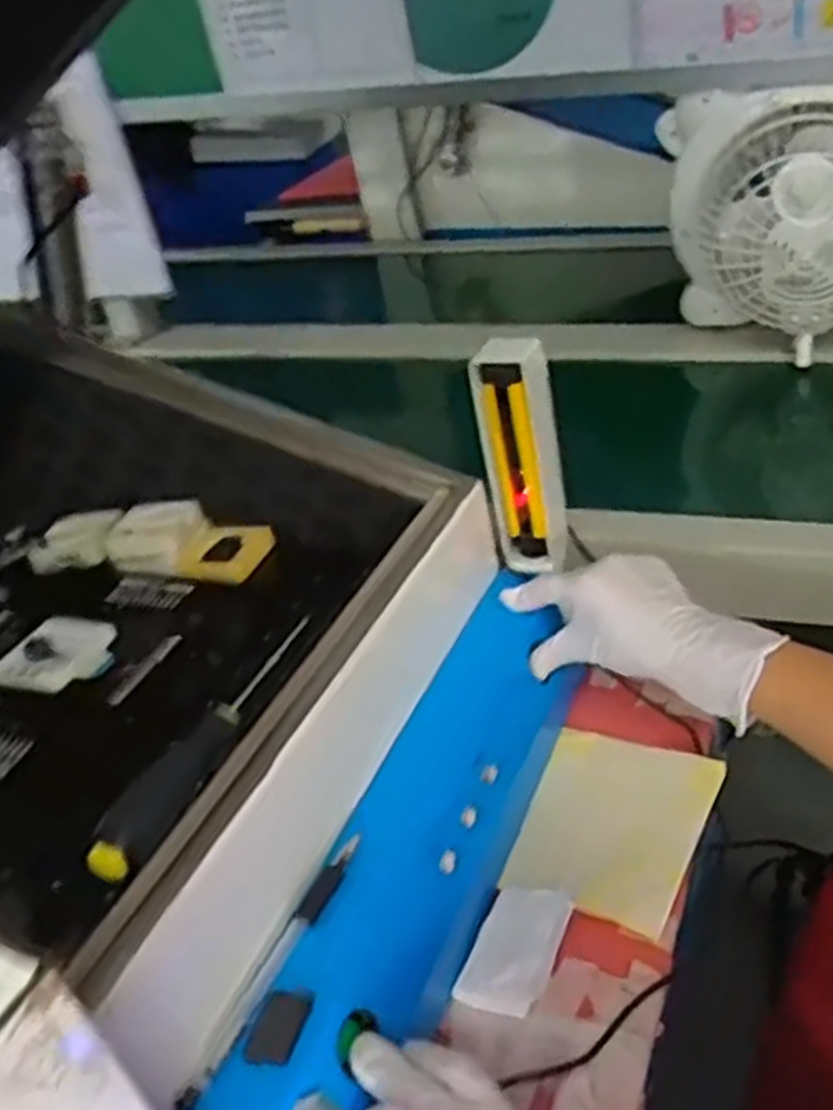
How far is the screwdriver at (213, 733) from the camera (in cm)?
50.3
